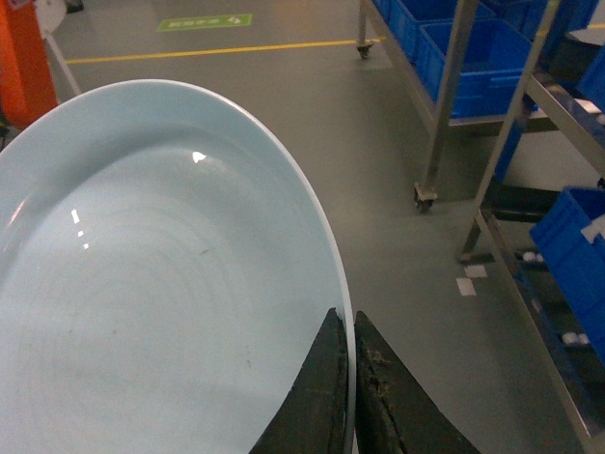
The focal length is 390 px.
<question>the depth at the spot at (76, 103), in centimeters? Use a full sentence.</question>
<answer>The spot at (76, 103) sits 13.6 centimeters from the camera.</answer>
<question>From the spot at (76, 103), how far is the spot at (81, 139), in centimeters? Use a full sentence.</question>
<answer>Taking depth into account, the spot at (76, 103) and the spot at (81, 139) are 1.3 centimeters apart.</answer>
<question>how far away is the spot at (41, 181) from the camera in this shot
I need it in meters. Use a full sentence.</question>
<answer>The spot at (41, 181) sits 0.148 meters from the camera.</answer>
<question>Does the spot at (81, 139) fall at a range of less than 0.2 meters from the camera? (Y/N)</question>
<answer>Y</answer>
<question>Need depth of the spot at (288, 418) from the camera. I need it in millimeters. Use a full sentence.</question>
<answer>The spot at (288, 418) has a depth from the camera of 64 millimeters.</answer>
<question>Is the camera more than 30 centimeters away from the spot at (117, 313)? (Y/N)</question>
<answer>N</answer>
